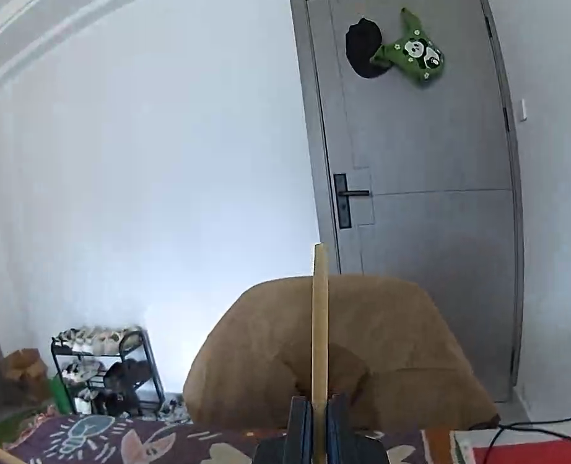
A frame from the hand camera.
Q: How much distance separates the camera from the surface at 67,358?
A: 191.3 cm
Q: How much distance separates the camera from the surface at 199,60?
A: 170.1 cm
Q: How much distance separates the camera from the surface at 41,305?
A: 216.8 cm
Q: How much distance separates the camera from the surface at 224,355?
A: 67.1 cm
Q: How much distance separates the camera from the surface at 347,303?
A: 62.5 cm
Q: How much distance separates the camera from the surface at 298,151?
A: 162.5 cm
